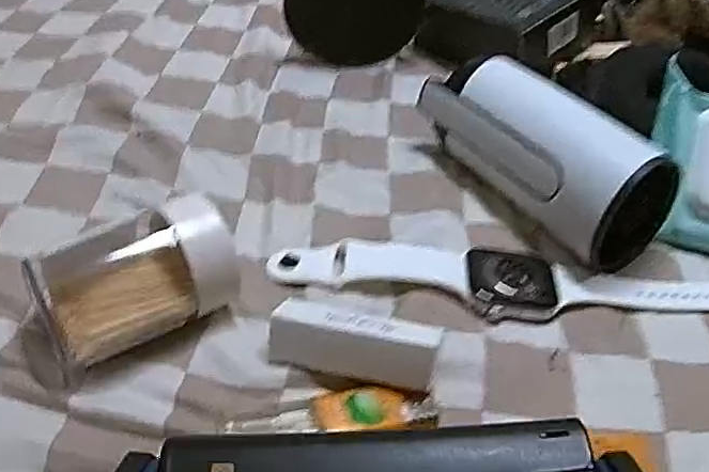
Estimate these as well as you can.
Measured across, the small white box at (316, 335) comes to 25 mm.
Measured end to end, the small white box at (316, 335) is approximately 64 mm.
